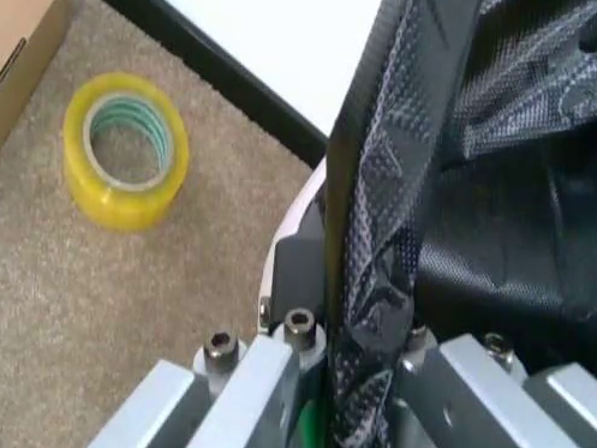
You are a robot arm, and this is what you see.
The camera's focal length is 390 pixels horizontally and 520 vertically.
Along the optical axis, the point at x=272, y=49 lies beyond the point at x=45, y=431 by 13.6 centimetres.
By my estimate, the point at x=287, y=193 is 53.2 centimetres from the camera.
Measured from the camera, the closer of the point at x=303, y=81 and the point at x=380, y=90 is the point at x=380, y=90.
The direct distance between the point at x=287, y=193 and the point at x=303, y=81 works out to 11.5 centimetres.
From the lens, the point at x=407, y=39 is about 8.2 centimetres away.
From where the picture was taken, the point at x=117, y=33 is about 47.1 centimetres away.
Taking depth into account, the point at x=45, y=431 and the point at x=380, y=90 are 37.1 centimetres apart.
distance from the point at x=407, y=39 to the point at x=272, y=49 is roughly 40.4 centimetres
